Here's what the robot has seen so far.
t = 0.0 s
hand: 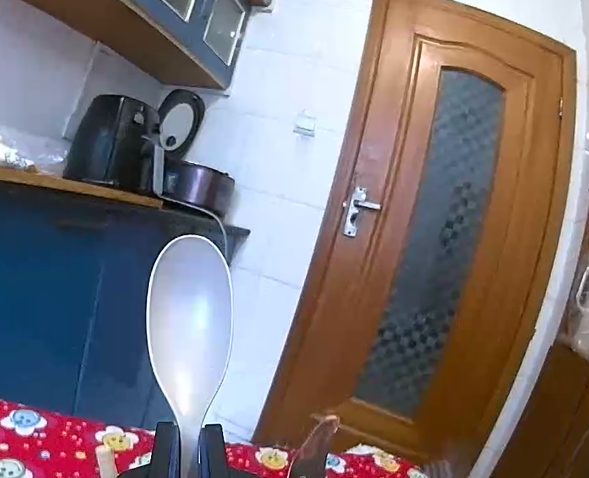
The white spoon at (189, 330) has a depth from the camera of 13 cm.
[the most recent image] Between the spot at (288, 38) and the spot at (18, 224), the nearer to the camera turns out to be the spot at (18, 224).
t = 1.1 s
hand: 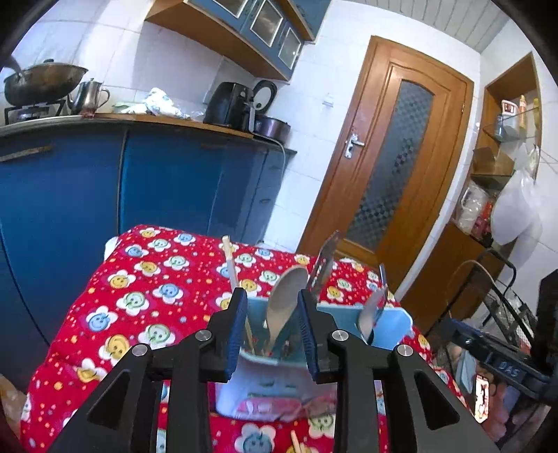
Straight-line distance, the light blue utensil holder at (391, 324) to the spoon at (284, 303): 15 cm.
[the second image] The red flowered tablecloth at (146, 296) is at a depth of 24 cm.
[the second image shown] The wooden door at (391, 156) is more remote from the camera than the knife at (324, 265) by 106 cm.
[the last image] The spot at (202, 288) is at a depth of 29 cm.
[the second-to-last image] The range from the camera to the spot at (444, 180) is 144 cm.
